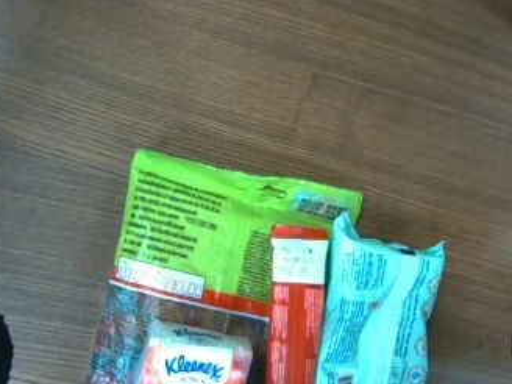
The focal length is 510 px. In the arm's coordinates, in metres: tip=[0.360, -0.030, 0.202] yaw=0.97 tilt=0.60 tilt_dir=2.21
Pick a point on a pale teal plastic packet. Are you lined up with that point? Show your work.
Pale teal plastic packet: at (373, 370)
Spot straight below the gripper: (188, 251)
Error right in the picture ≈ 0.108 m
Error up in the picture ≈ -0.069 m
Picture right, in the arm's axes = (cos(yaw), sin(yaw)) = (cos(0.97), sin(0.97)) = (0.565, 0.825)
Picture up, in the arm's axes = (-sin(yaw), cos(yaw)) = (-0.825, 0.565)
Move = error right * picture right + error up * picture up = 0.108 * (0.565, 0.825) + (-0.069) * (-0.825, 0.565) = (0.118, 0.050) m
Goal = tip + move = (0.360, -0.030) + (0.118, 0.050) = (0.478, 0.020) m
Length of the move = sqrt(0.118^2 + 0.050^2) = 0.128 m
Lined up (within 0.02 m)? 0.128 >= 0.02, so no
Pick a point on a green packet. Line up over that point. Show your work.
Green packet: at (203, 209)
Spot straight below the gripper: (188, 251)
Error right in the picture ≈ 0.009 m
Error up in the picture ≈ 0.023 m
Picture right, in the arm's axes = (cos(yaw), sin(yaw)) = (cos(0.97), sin(0.97)) = (0.565, 0.825)
Picture up, in the arm's axes = (-sin(yaw), cos(yaw)) = (-0.825, 0.565)
Move = error right * picture right + error up * picture up = 0.009 * (0.565, 0.825) + 0.023 * (-0.825, 0.565) = (-0.014, 0.020) m
Goal = tip + move = (0.360, -0.030) + (-0.014, 0.020) = (0.346, -0.010) m
Length of the move = sqrt((-0.014)^2 + 0.020^2) = 0.024 m
Lined up before moving (within 0.02 m)? 0.024 >= 0.02, so no
